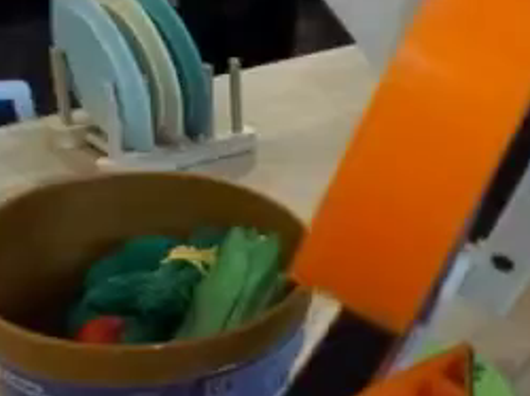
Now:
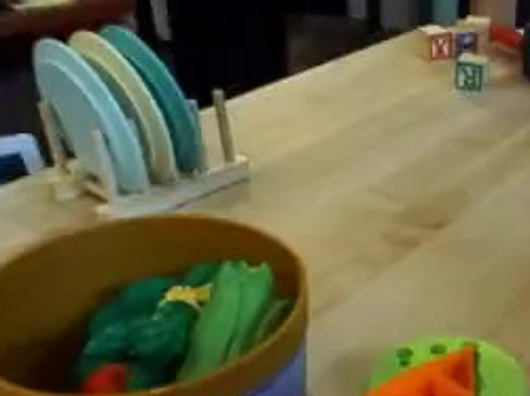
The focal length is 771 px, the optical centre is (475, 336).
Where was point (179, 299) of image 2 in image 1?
[183, 259]
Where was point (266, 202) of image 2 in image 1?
[272, 175]
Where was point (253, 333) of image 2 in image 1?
[256, 302]
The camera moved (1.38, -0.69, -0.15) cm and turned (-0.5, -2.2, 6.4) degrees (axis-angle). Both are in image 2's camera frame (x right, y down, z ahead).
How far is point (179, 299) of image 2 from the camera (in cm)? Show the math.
Same point in image 1: (183, 259)
Lens distortion: small
Corrected for the turn = (183, 259) rotated by (0.5, 2.2, -6.4) degrees = (209, 284)
Shift in x = 209 - 179 = 30 px
Pixels from centre = 209 - 475 = -266 px
Depth = (focal length × move right - pixels from centre × move ahead) / shift = (771 × 1.38 - (-266) × (-0.15)) / 30 = (1063.98 - 39.9) / 30 = 1024.08 / 30 = 34.1 cm
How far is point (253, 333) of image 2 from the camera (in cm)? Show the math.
Same point in image 1: (256, 302)
Lens distortion: small
Corrected for the turn = (256, 302) rotated by (0.5, 2.2, -6.4) degrees = (285, 318)
Shift in x = 285 - 253 = 32 px
Pixels from centre = 285 - 475 = -190 px
Depth = (focal length × move right - pixels from centre × move ahead) / shift = (771 × 1.38 - (-190) × (-0.15)) / 32 = (1063.98 - 28.5) / 32 = 1035.48 / 32 = 32.4 cm
